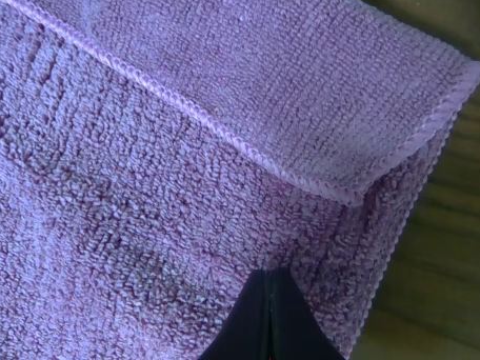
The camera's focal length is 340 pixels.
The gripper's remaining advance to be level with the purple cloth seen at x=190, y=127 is 1.2 inches.
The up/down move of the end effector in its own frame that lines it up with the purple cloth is 1.5 inches up.
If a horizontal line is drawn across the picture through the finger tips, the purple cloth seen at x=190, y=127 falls above it.
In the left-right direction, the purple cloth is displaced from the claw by 0.9 inches to the left.
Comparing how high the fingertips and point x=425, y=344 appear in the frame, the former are higher.
